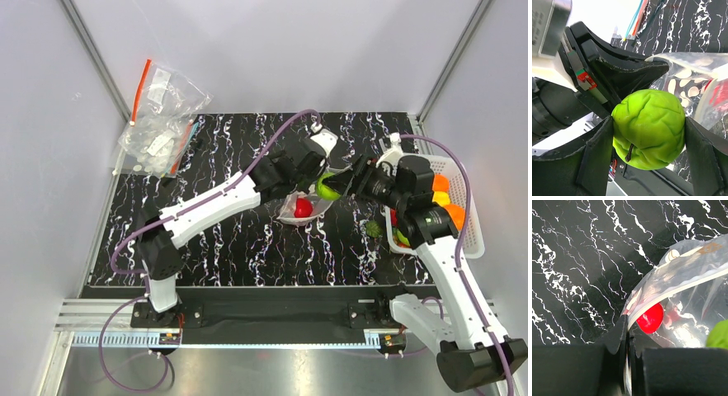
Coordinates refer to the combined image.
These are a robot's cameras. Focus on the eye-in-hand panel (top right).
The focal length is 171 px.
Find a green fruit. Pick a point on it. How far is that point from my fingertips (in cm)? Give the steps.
Where the fingertips would meet: at (649, 120), depth ≈ 14.9 cm
Green fruit: at (647, 116), depth ≈ 12.9 cm
Forward = object depth - fingertip depth = 12.9 - 14.9 = -2.0 cm
Right of the fingertips ≈ -0.1 cm
Down from the fingertips ≈ -0.6 cm
Straight-line distance = √(forward² + right² + down²) = √((-2.0)² + (-0.1)² + (-0.6)²) = 2.1 cm
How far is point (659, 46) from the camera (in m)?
0.582
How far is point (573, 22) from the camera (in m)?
0.755
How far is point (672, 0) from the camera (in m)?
0.571
